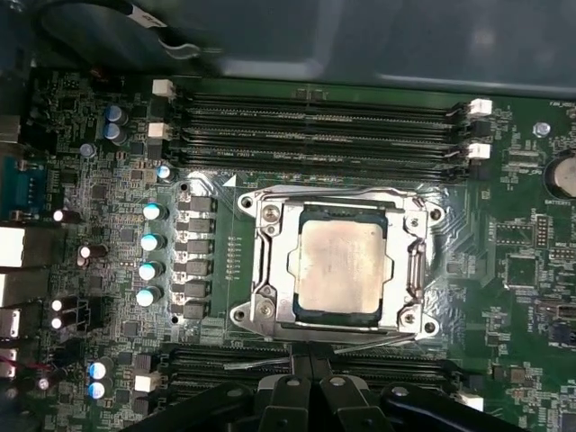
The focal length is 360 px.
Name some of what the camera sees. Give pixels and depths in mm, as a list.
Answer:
- cpu (338, 265): 172 mm

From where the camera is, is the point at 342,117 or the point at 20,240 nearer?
the point at 20,240

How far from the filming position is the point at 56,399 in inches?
6.98

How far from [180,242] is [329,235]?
0.074 m

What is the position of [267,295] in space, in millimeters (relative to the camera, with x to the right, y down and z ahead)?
(-9, 36, 175)

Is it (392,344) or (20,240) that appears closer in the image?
(20,240)

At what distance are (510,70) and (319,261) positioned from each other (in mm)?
125

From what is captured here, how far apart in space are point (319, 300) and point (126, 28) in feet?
0.479

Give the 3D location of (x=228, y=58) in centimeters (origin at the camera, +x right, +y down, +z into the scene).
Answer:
(-2.9, -7.9, 17.3)

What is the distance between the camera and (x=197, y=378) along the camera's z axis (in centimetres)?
17.5

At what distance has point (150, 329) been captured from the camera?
0.179 metres

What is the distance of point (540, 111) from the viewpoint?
0.599ft

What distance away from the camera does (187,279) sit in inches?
7.00

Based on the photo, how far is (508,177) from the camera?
182 millimetres

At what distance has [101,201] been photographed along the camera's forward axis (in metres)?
0.181

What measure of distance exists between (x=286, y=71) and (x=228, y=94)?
32 mm

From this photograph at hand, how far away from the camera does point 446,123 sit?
0.586 feet
